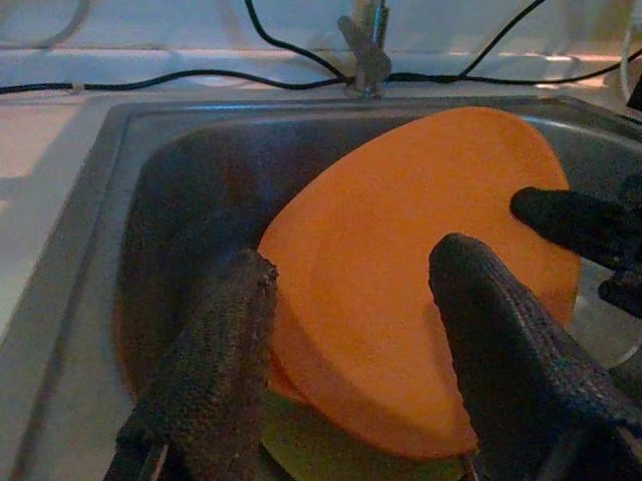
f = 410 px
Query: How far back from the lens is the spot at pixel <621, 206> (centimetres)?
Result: 19.5
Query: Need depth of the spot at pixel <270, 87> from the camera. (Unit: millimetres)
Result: 445
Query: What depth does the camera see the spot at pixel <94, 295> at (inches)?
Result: 7.2
